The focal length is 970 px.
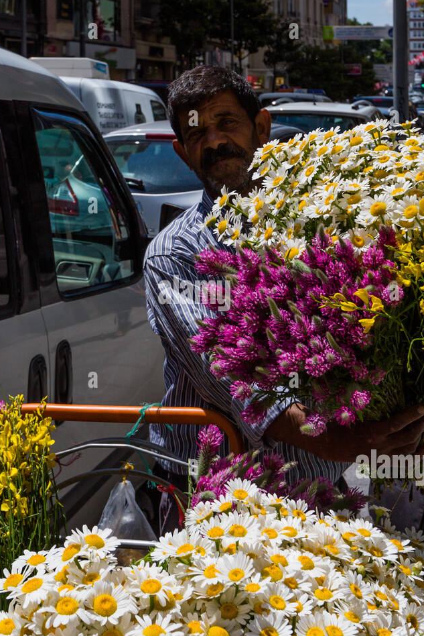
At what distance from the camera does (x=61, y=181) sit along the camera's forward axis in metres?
3.80

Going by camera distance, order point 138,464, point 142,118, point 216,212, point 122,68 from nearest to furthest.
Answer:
point 216,212
point 138,464
point 142,118
point 122,68

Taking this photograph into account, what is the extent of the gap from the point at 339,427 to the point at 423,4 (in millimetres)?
39899

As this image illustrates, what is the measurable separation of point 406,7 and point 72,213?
8019 mm

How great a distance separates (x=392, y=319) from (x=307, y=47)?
70.0m

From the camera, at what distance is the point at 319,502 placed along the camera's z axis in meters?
1.71

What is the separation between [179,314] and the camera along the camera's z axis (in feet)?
6.95

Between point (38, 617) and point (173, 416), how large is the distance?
1.01 meters

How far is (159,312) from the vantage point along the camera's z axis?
2.21 m

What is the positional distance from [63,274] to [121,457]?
732mm

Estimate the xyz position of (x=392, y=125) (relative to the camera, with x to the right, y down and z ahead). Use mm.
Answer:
(380, -404, 2053)

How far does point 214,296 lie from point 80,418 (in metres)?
0.70

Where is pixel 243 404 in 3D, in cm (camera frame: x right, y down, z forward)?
(7, 18, 204)

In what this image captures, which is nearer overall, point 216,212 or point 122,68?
point 216,212

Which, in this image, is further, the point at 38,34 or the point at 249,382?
the point at 38,34

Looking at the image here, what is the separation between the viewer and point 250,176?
2.41m

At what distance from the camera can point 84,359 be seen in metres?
3.57

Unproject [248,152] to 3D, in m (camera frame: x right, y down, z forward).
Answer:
(0.09, -0.41, 2.40)

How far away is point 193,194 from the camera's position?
11.0m

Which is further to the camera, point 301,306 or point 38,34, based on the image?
point 38,34

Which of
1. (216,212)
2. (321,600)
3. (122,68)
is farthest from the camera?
(122,68)

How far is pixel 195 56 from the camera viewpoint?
51.8m

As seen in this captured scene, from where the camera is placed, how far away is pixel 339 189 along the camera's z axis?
167cm
